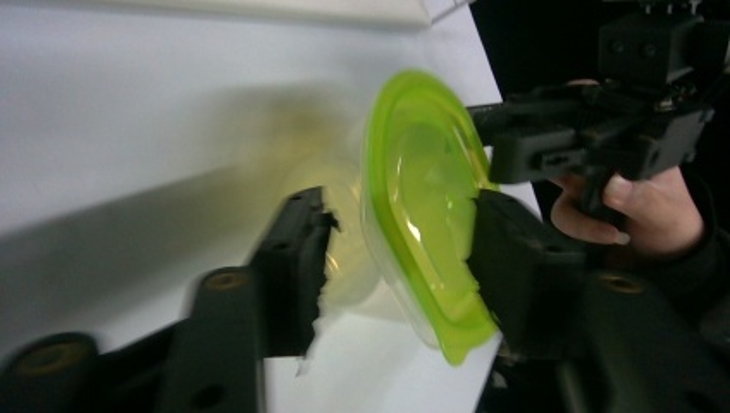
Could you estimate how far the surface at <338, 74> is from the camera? The surface at <338, 74> has a depth from the camera of 20.7 cm.
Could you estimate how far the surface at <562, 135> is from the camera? The surface at <562, 135> has a depth from the camera of 16.7 cm.
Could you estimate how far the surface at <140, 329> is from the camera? The surface at <140, 329> has a depth from the camera of 10.4 cm.
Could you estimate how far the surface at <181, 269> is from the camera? The surface at <181, 269> has a depth from the camera of 11.7 cm.
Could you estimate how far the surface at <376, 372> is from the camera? The surface at <376, 372> has a depth from the camera of 17.4 cm.
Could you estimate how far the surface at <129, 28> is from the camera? The surface at <129, 28> has a depth from the camera of 12.1 cm.
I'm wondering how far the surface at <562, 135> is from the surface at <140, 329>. Measured in 3D, the distance from the surface at <140, 329> to the surface at <562, 135> is 17.8 cm.
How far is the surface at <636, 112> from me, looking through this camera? The camera sees the surface at <636, 112> at a depth of 19.6 cm.
